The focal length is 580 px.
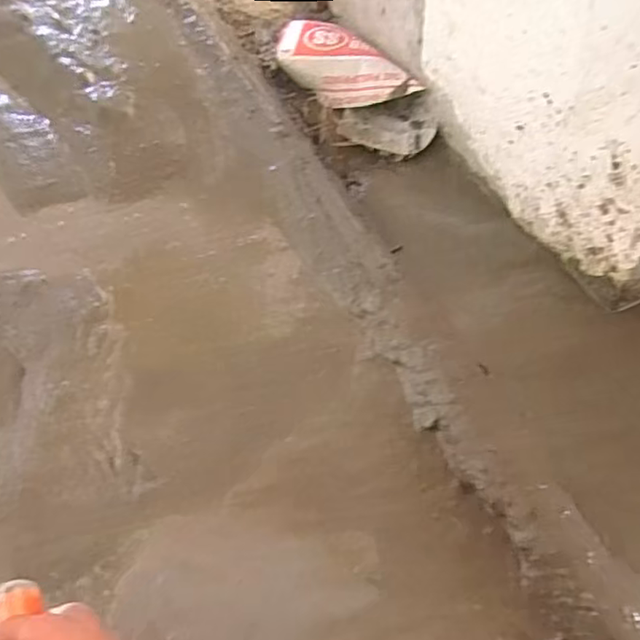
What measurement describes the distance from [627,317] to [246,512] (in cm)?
48.6

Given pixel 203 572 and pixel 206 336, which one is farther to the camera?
pixel 206 336

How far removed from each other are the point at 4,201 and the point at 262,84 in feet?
1.269

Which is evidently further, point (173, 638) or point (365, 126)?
point (365, 126)

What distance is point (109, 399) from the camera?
613 millimetres

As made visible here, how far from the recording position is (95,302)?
676 mm

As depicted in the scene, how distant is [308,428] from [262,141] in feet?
1.352

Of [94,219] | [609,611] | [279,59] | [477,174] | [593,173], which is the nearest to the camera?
[609,611]

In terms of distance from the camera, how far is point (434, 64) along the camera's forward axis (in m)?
0.823

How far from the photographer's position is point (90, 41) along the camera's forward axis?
3.041ft

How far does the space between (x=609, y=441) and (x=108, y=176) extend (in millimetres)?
691

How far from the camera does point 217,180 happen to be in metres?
0.780

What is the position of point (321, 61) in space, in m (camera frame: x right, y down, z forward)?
(0.002, -0.403, 0.911)

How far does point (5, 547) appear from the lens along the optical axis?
20.10 inches

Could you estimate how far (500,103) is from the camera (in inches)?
28.67

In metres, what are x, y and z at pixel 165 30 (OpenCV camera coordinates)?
(-0.252, -0.472, 0.952)

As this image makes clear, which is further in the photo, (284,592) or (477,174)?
(477,174)

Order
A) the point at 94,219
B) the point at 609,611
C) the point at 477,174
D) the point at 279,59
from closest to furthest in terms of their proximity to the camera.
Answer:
the point at 609,611 < the point at 94,219 < the point at 477,174 < the point at 279,59

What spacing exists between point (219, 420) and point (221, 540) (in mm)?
119

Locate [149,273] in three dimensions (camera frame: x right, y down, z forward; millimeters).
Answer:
(-206, -56, 704)

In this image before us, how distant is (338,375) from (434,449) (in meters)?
0.128

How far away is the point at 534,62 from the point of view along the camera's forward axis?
25.78 inches

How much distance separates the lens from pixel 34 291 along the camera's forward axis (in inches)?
26.86
